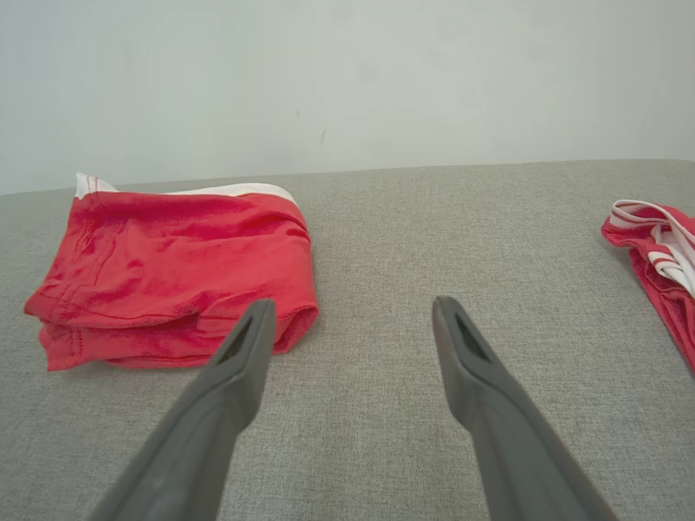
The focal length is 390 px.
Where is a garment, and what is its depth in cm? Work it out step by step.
Location: (172, 258)
Endpoints: (48, 273), (311, 265)
Size in pixels = sqrt((311 - 48)**2 + (273 - 265)**2) = 263 px
Physical size ~ 15.8 cm
Depth = focal length * physical size / size in pixels = 390 * 15.8 / 263 = 23.4 cm
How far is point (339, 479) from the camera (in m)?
0.18
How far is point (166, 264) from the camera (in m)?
0.24
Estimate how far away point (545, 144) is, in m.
0.59
